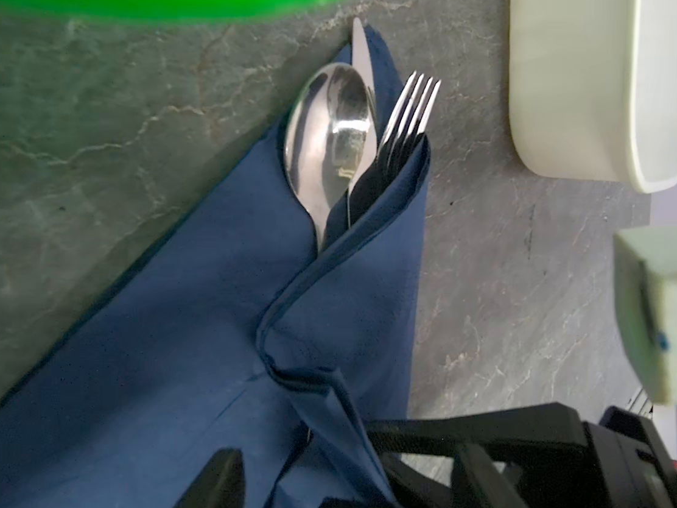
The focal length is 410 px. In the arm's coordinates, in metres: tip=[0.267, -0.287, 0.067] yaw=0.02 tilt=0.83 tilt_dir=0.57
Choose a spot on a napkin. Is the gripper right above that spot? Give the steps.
Napkin: at (245, 344)
Going straight down, the gripper lands at: (228, 402)
Gap right in the image ~ 0.006 m
Gap up in the image ~ 0.017 m
Image right, in the arm's axes = (cos(yaw), sin(yaw)) = (cos(0.02), sin(0.02)) = (1.000, 0.020)
Image up, in the arm's axes = (-sin(yaw), cos(yaw)) = (-0.020, 1.000)
Move = gap right * image right + gap up * image up = 0.006 * (1.000, 0.020) + 0.017 * (-0.020, 1.000) = (0.006, 0.017) m
New position = tip + move = (0.267, -0.287) + (0.006, 0.017) = (0.273, -0.270) m
Length of the move = sqrt(0.006**2 + 0.017**2) = 0.018 m
Lined up (within 0.02 m)? 0.018 < 0.02, so yes
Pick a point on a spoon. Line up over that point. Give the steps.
Spoon: at (330, 120)
Going straight down, the gripper lands at: (228, 402)
Gap right in the image ~ 0.033 m
Gap up in the image ~ 0.084 m
Image right, in the arm's axes = (cos(yaw), sin(yaw)) = (cos(0.02), sin(0.02)) = (1.000, 0.020)
Image up, in the arm's axes = (-sin(yaw), cos(yaw)) = (-0.020, 1.000)
Move = gap right * image right + gap up * image up = 0.033 * (1.000, 0.020) + 0.084 * (-0.020, 1.000) = (0.031, 0.085) m
New position = tip + move = (0.267, -0.287) + (0.031, 0.085) = (0.298, -0.202) m
Length of the move = sqrt(0.031**2 + 0.085**2) = 0.090 m
Lined up to begin with (within 0.02 m)? 0.090 >= 0.02, so no
